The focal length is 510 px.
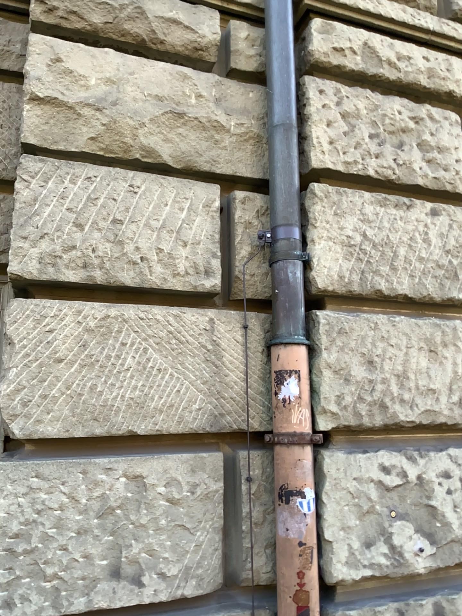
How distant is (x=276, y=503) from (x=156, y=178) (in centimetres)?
126

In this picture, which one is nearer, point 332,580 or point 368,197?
point 332,580

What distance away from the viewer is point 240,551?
1770mm

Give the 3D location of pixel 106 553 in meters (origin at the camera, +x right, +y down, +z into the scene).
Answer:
(-0.38, 0.78, 1.57)

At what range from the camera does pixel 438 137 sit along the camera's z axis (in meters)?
2.31

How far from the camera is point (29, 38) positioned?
190cm

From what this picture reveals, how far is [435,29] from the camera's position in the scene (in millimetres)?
2500

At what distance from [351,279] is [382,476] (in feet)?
2.40

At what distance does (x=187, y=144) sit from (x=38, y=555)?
152 centimetres

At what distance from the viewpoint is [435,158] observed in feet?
7.43

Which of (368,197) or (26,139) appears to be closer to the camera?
(26,139)

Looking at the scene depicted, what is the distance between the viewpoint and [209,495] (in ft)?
5.71

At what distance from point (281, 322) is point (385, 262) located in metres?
0.50

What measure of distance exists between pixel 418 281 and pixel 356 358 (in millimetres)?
466

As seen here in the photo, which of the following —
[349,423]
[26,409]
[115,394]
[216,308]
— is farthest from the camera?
[216,308]

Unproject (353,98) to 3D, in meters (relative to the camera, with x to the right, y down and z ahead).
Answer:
(0.53, -0.87, 2.19)

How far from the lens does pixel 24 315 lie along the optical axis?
1.63 metres

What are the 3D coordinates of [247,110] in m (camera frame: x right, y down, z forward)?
(0.08, -0.81, 2.16)

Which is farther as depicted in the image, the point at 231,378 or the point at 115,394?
the point at 231,378

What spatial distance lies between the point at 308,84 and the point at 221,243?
2.55 feet

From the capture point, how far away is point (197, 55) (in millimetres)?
2125

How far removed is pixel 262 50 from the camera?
2.21 m

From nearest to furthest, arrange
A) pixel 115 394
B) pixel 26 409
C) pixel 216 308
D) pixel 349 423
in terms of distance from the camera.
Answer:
pixel 26 409 → pixel 115 394 → pixel 349 423 → pixel 216 308
